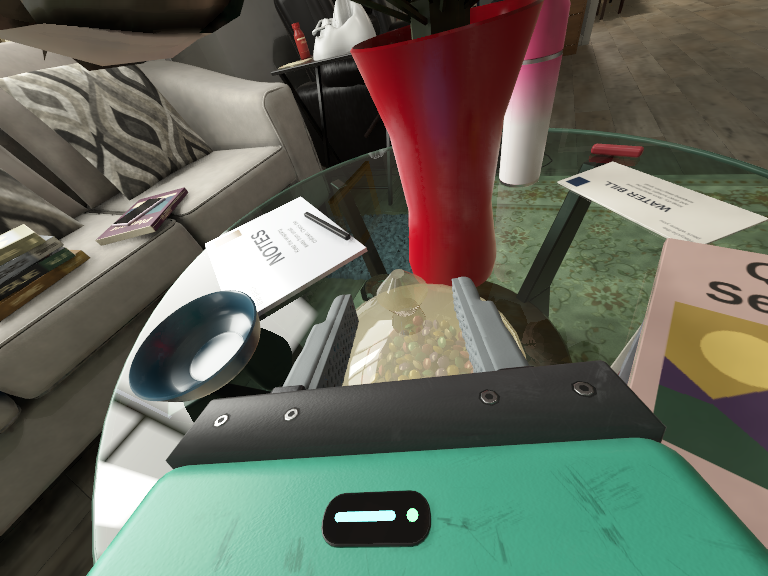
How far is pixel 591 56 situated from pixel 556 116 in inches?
62.19

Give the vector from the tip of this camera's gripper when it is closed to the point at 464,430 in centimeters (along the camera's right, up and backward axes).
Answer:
(0.6, -2.3, 10.4)

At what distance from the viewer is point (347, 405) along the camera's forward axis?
0.239 ft

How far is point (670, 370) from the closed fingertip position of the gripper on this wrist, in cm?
20.9

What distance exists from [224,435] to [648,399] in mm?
260

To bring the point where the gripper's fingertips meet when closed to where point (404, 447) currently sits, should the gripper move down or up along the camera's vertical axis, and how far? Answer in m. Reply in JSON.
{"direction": "down", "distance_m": 0.027}

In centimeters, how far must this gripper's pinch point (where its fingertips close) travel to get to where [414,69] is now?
14.6

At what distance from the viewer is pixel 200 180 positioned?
1.037 metres

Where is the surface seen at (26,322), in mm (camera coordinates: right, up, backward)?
(-789, -76, -617)

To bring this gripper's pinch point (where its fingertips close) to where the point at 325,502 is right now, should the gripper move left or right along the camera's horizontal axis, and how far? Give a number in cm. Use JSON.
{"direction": "left", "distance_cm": 2.2}

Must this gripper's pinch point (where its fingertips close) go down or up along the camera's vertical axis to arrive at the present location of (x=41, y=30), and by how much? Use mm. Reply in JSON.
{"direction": "up", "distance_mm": 67}

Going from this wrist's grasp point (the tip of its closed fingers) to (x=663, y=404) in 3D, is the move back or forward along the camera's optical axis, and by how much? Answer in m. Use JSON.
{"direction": "forward", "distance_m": 0.027}

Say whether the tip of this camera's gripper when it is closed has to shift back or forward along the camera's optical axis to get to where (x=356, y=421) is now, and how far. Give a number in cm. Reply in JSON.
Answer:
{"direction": "back", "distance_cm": 9.6}

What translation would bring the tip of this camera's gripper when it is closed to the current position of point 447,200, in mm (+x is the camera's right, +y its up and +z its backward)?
(47, 88, -91)

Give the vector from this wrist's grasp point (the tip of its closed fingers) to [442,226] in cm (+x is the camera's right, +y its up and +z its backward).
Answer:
(4.7, 6.9, -11.5)

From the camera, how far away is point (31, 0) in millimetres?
60

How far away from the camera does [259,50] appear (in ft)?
5.616

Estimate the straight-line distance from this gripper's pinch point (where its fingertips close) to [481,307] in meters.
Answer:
0.052

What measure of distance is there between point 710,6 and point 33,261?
19.239ft

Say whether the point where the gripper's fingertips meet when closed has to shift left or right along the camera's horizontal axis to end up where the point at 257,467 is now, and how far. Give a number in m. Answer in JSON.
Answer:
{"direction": "left", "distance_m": 0.039}
